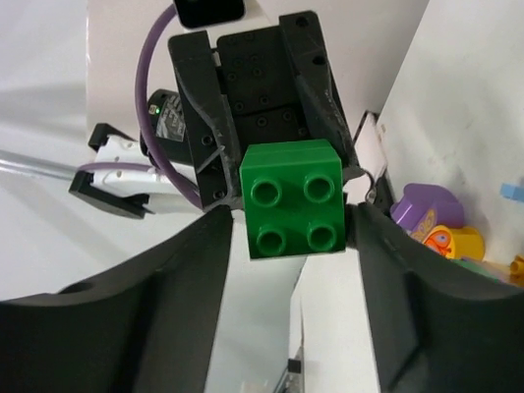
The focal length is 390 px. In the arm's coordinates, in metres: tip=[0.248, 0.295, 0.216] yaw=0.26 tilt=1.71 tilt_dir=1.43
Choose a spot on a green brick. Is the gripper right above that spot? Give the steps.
Green brick: at (291, 181)
Spot straight below the gripper: (294, 210)
Error right in the image: about 0.020 m
Error up in the image: about -0.017 m (measured parallel to the ground, though from here the point appears above the landing spot)
Image right, in the arm's axes = (cos(yaw), sin(yaw)) = (cos(0.26), sin(0.26)) = (0.966, 0.257)
Image up, in the arm's axes = (-sin(yaw), cos(yaw)) = (-0.257, 0.966)
Move = error right * image right + error up * image up = 0.020 * (0.966, 0.257) + (-0.017) * (-0.257, 0.966) = (0.024, -0.011) m
Goal = tip + move = (0.248, 0.295) + (0.024, -0.011) = (0.272, 0.284) m
Length of the move = sqrt(0.024^2 + (-0.011)^2) = 0.026 m
Lined up (within 0.02 m)? 0.026 >= 0.02, so no
